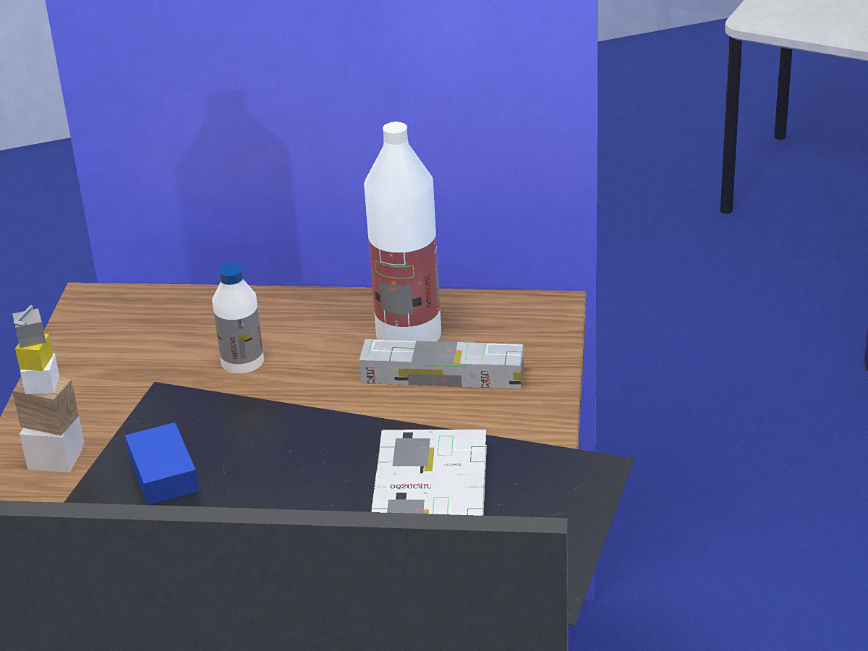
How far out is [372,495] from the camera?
207.0 cm

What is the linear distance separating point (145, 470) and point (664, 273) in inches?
75.04

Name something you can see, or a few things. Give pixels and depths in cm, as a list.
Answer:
- bottle [237, 322]: 224.4 cm

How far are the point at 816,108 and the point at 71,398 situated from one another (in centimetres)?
270.9

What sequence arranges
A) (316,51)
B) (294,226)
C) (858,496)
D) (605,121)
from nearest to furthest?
(316,51) < (294,226) < (858,496) < (605,121)

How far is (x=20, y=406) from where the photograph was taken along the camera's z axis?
2101 millimetres

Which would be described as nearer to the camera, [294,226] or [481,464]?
[481,464]

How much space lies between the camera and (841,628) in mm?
2854

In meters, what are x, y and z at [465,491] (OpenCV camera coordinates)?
(0.037, 0.193, 2.028)

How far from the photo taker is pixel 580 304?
2386 millimetres

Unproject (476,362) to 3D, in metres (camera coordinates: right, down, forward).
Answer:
(0.054, 0.047, 2.218)

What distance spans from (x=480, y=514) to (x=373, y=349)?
0.34 m

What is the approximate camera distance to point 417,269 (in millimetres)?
2243

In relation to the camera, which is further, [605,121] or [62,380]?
[605,121]

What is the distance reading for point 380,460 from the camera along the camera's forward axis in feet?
6.84

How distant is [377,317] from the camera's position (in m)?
2.31

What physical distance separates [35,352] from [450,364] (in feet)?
1.71

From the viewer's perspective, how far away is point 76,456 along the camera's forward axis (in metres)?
2.15
